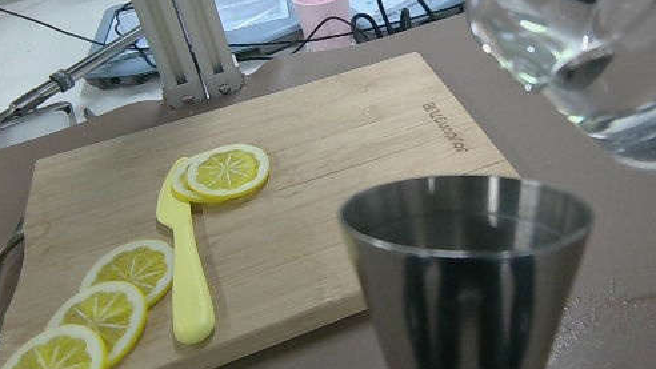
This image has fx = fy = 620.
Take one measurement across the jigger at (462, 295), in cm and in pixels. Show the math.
Actual span ≈ 4.1 cm
Endpoints: (364, 295), (567, 295)
Span in the image = 567 - 364 = 203 px
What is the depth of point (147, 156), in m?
0.480
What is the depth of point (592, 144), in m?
0.461
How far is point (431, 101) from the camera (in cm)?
50.1
